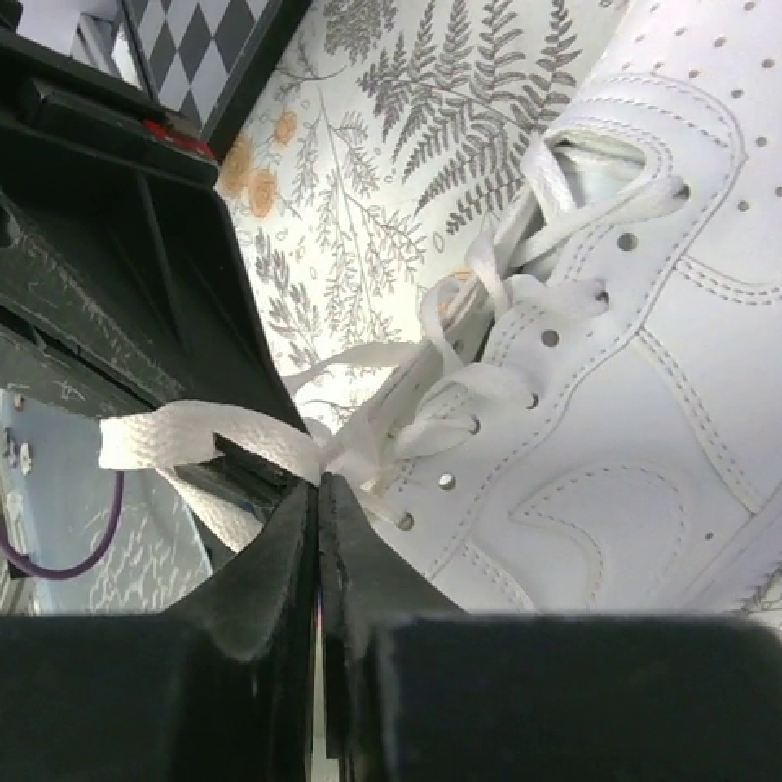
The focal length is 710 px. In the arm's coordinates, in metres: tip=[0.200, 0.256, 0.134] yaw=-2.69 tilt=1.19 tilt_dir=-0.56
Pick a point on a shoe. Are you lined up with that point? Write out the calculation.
Shoe: at (712, 321)
Going straight down, the gripper lands at: (395, 479)
Offset right in the image ≈ 0.052 m
Offset up in the image ≈ 0.034 m
Image right, in the arm's axes = (cos(yaw), sin(yaw)) = (cos(-2.69), sin(-2.69)) = (-0.900, -0.436)
Image up, in the arm's axes = (-sin(yaw), cos(yaw)) = (0.436, -0.900)
Move = offset right · image right + offset up · image up = 0.052 · (-0.900, -0.436) + 0.034 · (0.436, -0.900) = (-0.032, -0.053) m
Target = tip + move = (0.200, 0.256) + (-0.032, -0.053) = (0.168, 0.203) m
Distance to move = √((-0.032)² + (-0.053)²) = 0.062 m
Lined up (within 0.02 m)? 0.062 ≥ 0.02, so no
